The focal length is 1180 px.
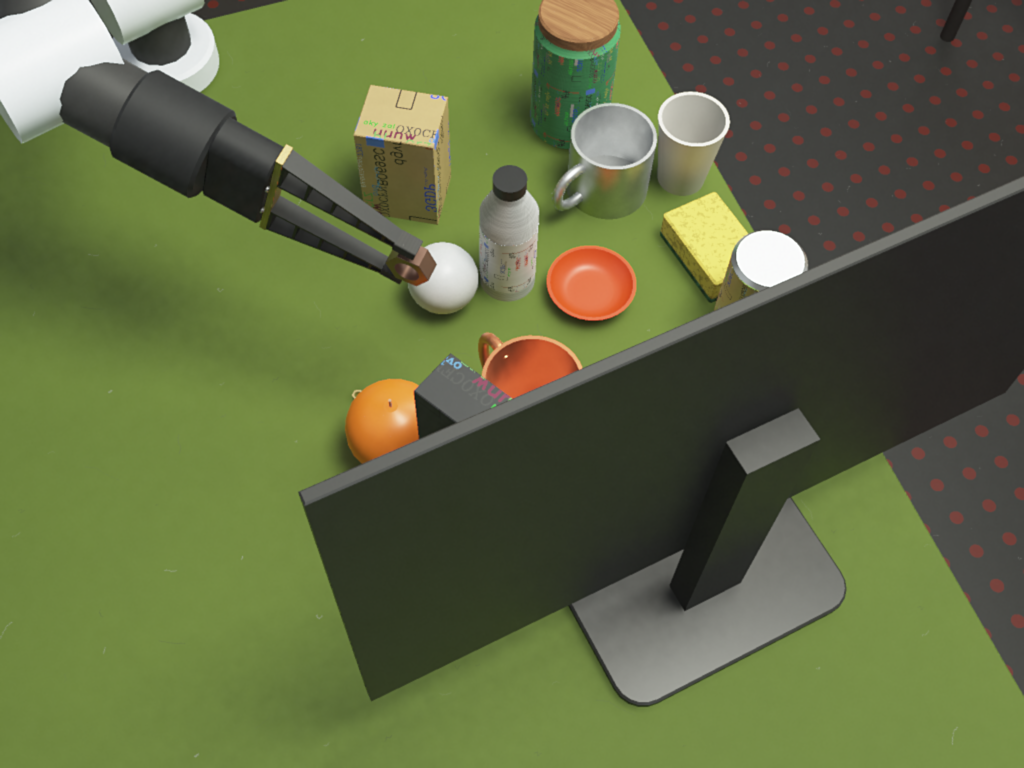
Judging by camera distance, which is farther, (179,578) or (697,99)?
(697,99)

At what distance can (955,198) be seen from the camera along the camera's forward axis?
82.07 inches

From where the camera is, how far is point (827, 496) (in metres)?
1.038

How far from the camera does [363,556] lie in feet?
2.055

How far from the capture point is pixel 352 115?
1.243m

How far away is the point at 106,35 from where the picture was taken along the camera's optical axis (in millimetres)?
856

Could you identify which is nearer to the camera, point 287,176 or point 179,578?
point 287,176

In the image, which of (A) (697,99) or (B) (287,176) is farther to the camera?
(A) (697,99)

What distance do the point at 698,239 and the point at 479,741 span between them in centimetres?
50.9

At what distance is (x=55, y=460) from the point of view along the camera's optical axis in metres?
1.041

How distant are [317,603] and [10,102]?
1.489 ft

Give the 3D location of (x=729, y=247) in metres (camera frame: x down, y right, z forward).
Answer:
(-0.131, 0.208, 1.126)

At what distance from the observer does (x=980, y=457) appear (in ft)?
6.022

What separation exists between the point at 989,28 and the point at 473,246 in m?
1.587

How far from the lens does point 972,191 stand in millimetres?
2093

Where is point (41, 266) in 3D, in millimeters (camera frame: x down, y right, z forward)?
(-114, -457, 1142)

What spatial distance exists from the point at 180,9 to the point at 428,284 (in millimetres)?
393

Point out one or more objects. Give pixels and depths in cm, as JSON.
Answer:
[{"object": "sponge", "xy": [703, 240], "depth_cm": 112.9}, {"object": "nut", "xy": [412, 268], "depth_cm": 92.8}]
